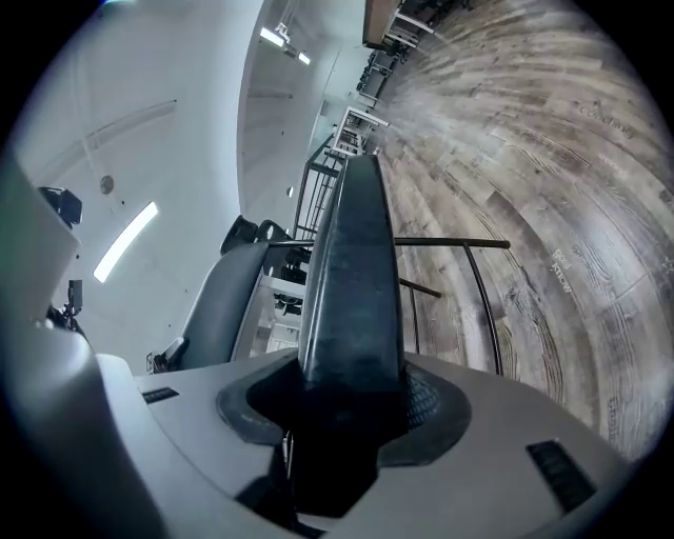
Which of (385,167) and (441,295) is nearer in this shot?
(441,295)

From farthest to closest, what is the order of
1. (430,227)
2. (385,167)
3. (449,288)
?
(385,167), (430,227), (449,288)

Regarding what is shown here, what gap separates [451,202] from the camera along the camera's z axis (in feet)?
2.259

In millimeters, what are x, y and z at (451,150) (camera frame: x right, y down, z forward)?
(671, -724, 708)

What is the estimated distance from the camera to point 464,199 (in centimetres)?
61.1

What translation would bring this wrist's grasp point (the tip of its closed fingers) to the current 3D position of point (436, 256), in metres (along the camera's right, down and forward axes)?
(0.499, -0.120, 0.633)

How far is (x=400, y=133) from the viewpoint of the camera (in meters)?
1.460

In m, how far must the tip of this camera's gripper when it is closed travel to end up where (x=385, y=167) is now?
2.053

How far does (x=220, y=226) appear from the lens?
3.193 m

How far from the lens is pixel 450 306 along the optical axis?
0.610m

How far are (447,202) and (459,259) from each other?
0.324 meters

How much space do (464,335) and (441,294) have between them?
0.218 m

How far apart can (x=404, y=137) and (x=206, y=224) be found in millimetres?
4334

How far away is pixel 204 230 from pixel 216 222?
1.909ft

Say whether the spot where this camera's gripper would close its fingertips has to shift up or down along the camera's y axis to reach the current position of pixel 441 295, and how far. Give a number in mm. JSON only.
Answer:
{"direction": "down", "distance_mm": 69}

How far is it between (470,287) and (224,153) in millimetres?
3384

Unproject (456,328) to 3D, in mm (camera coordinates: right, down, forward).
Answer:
(481, 247, 550)

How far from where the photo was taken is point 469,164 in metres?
0.578

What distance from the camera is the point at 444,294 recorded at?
0.653 meters

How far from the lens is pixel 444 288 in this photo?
65.9cm

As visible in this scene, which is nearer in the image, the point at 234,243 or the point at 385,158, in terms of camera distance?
the point at 234,243

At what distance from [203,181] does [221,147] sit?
885mm

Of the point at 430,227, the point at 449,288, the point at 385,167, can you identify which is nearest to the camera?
the point at 449,288

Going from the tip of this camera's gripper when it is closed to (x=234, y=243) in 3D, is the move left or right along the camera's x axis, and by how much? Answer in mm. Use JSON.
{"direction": "left", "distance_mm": 643}

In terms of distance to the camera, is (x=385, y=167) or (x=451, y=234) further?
(x=385, y=167)

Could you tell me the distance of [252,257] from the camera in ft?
1.359

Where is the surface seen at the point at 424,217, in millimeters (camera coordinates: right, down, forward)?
(493, -304, 839)
